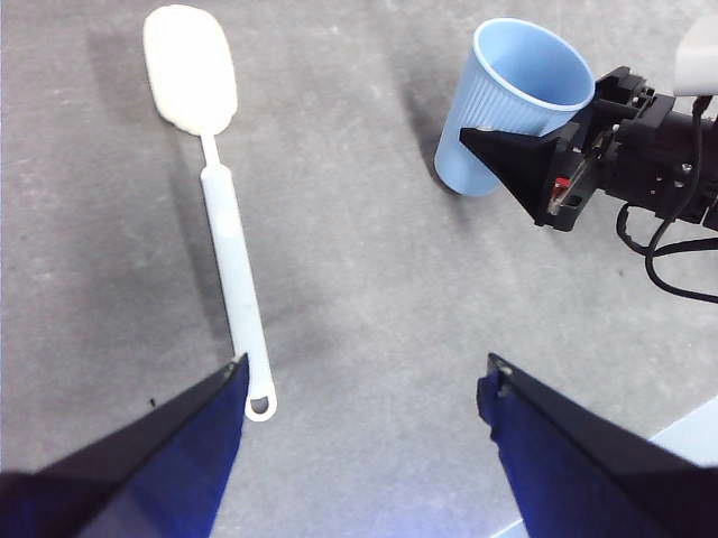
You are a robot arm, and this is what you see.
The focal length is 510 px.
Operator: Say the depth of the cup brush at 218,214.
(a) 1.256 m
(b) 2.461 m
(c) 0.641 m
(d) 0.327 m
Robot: (d) 0.327 m
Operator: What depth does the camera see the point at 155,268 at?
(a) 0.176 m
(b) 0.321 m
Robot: (b) 0.321 m
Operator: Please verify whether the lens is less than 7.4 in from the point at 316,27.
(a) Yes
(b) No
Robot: (b) No
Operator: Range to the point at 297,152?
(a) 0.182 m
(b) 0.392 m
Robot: (b) 0.392 m
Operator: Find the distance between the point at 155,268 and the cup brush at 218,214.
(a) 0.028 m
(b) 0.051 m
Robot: (b) 0.051 m
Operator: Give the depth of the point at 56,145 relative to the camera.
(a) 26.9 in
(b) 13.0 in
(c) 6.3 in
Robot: (b) 13.0 in
